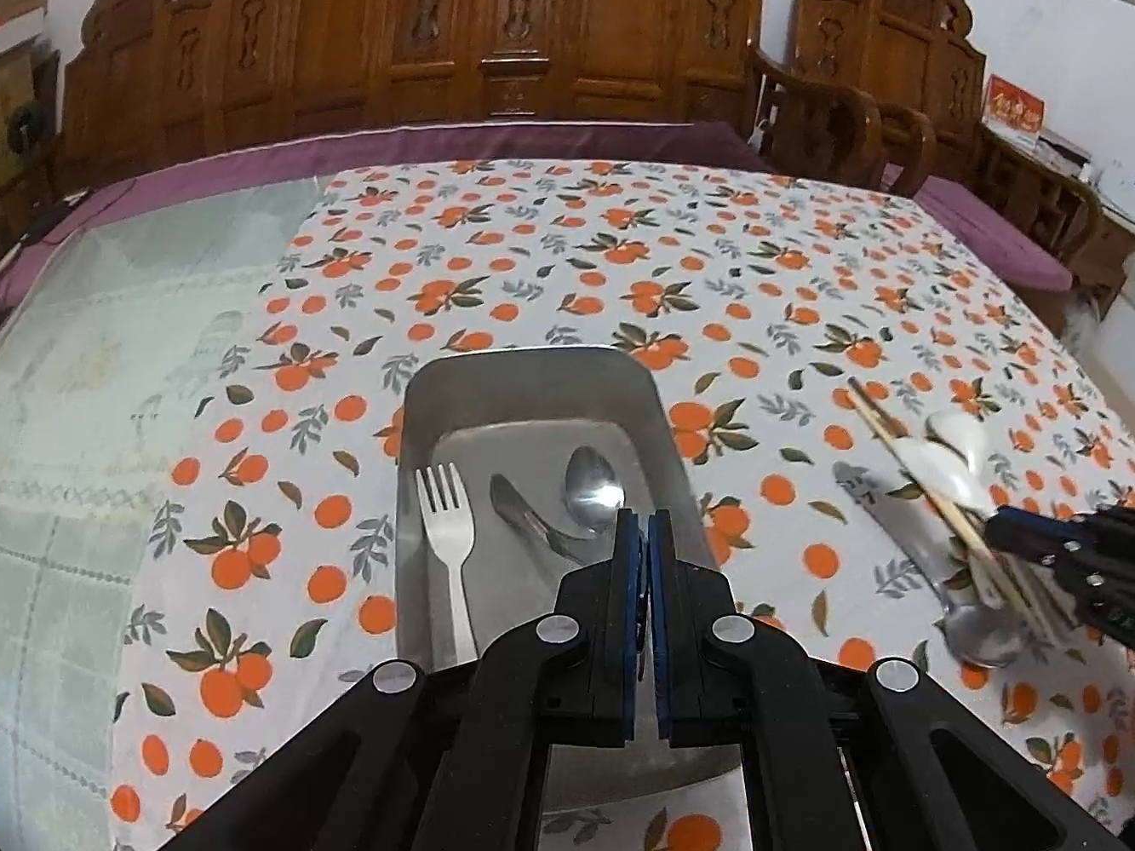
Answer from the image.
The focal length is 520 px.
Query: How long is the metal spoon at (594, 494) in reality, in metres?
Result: 0.041 m
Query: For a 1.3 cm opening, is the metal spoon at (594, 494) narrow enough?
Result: Nope
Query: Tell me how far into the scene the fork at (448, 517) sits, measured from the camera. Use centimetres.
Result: 23.3 cm
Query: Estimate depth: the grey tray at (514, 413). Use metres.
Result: 0.287 m
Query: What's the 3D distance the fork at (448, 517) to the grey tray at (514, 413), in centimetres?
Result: 7.5 cm
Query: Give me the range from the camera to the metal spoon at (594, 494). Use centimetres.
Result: 24.8 cm
